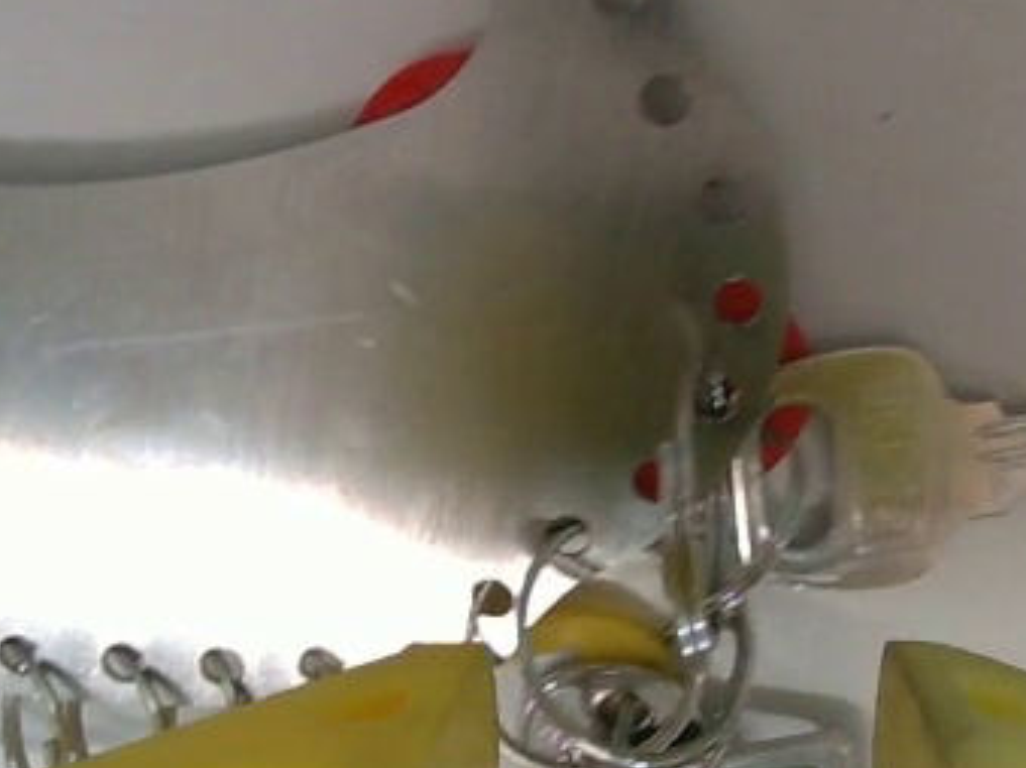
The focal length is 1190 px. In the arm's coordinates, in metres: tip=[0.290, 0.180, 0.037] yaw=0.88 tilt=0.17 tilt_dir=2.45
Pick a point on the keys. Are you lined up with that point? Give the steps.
Keys: at (918, 461)
Spot straight below the gripper: (688, 569)
Gap right in the picture ≈ 0.022 m
Gap up in the picture ≈ 0.010 m
Picture right, in the arm's axes = (cos(yaw), sin(yaw)) = (cos(0.88), sin(0.88)) = (0.637, 0.771)
Picture up, in the arm's axes = (-sin(yaw), cos(yaw)) = (-0.771, 0.637)
Move = gap right × picture right + gap up × picture up = 0.022 × (0.637, 0.771) + 0.010 × (-0.771, 0.637) = (0.006, 0.023) m
Target = tip + move = (0.290, 0.180) + (0.006, 0.023) = (0.296, 0.203) m
Length of the move = √(0.006² + 0.023²) = 0.024 m
Lined up (within 0.02 m)? 0.024 ≥ 0.02, so no
